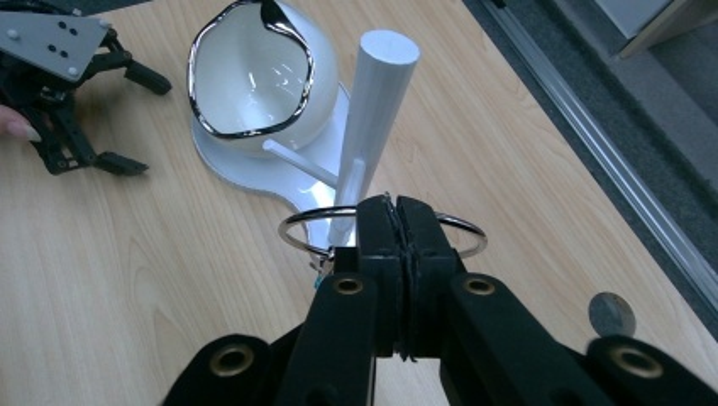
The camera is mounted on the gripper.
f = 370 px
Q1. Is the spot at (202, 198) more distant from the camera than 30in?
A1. No

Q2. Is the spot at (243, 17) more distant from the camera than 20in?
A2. No

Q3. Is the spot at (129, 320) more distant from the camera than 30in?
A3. No

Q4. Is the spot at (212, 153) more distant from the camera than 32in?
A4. No

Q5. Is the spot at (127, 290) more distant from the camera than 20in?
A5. No

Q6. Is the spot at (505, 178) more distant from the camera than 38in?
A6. No

